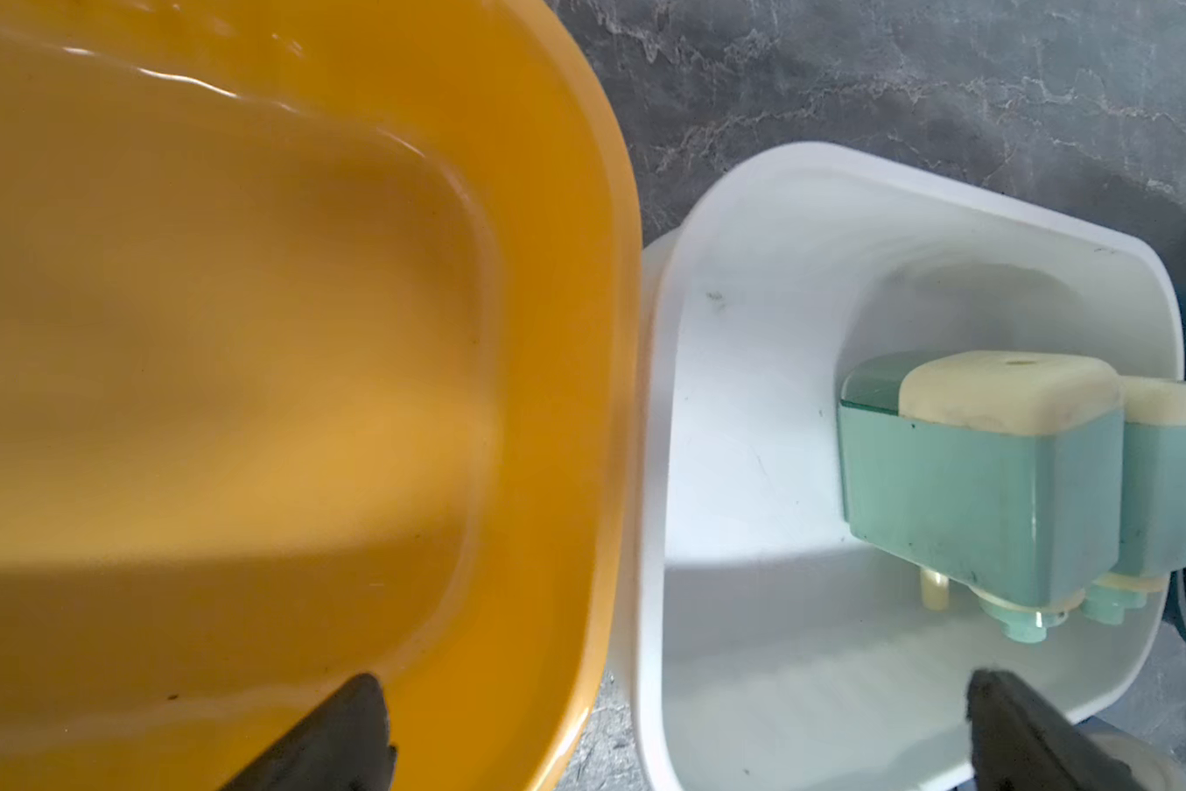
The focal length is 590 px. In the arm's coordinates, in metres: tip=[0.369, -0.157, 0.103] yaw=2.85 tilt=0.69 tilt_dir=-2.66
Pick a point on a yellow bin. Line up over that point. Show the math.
Yellow bin: pixel (235, 218)
Spot straight below the gripper: (606, 649)
Error right in the image ≈ -0.066 m
Error up in the image ≈ 0.085 m
Image right, in the arm's axes = (cos(yaw), sin(yaw)) = (cos(2.85), sin(2.85)) = (-0.958, 0.287)
Image up, in the arm's axes = (-sin(yaw), cos(yaw)) = (-0.287, -0.958)
Move = error right × image right + error up × image up = -0.066 × (-0.958, 0.287) + 0.085 × (-0.287, -0.958) = (0.039, -0.100) m
Target = tip + move = (0.369, -0.157) + (0.039, -0.100) = (0.408, -0.257) m
Distance to move = √(0.039² + (-0.100)²) = 0.107 m
Lined up already (within 0.02 m)? 0.107 ≥ 0.02, so no
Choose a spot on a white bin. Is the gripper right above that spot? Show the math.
White bin: pixel (795, 674)
Spot straight below the gripper: (606, 649)
Error right in the image ≈ 0.095 m
Error up in the image ≈ -0.049 m
Image right, in the arm's axes = (cos(yaw), sin(yaw)) = (cos(2.85), sin(2.85)) = (-0.958, 0.287)
Image up, in the arm's axes = (-sin(yaw), cos(yaw)) = (-0.287, -0.958)
Move = error right × image right + error up × image up = 0.095 × (-0.958, 0.287) + (-0.049) × (-0.287, -0.958) = (-0.077, 0.074) m
Target = tip + move = (0.369, -0.157) + (-0.077, 0.074) = (0.292, -0.083) m
Distance to move = √((-0.077)² + 0.074²) = 0.107 m
Lined up (within 0.02 m)? 0.107 ≥ 0.02, so no
